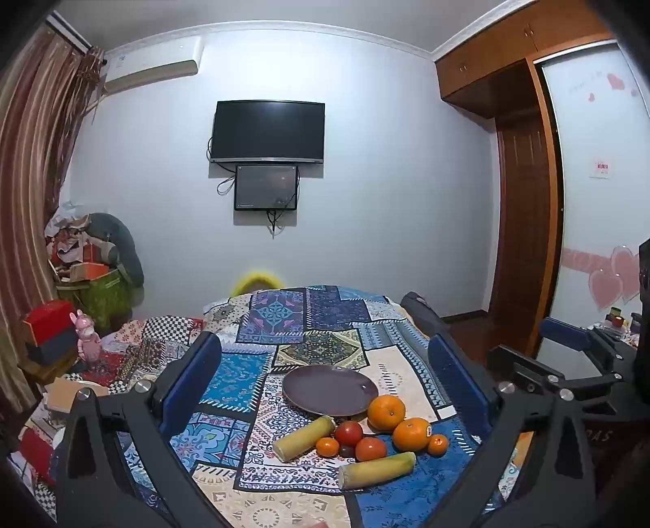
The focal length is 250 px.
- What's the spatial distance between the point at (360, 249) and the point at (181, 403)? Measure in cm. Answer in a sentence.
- The straight-line distance between the point at (360, 249) and the point at (181, 403) is 172 centimetres.
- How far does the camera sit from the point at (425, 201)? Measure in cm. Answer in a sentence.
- The point at (425, 201) has a depth from the camera of 181 centimetres.
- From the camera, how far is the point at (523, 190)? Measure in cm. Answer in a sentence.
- By my estimate, the point at (523, 190) is 162 centimetres from the camera.
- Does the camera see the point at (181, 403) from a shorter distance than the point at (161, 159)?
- Yes
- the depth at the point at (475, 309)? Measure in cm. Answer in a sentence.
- Relative to the camera, the point at (475, 309) sits at a depth of 217 centimetres.
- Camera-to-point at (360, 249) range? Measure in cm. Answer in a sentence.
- From the lens, the point at (360, 249) is about 176 centimetres away.
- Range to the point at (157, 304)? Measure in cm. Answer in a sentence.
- The distance from the camera to the point at (157, 304) is 148 centimetres.
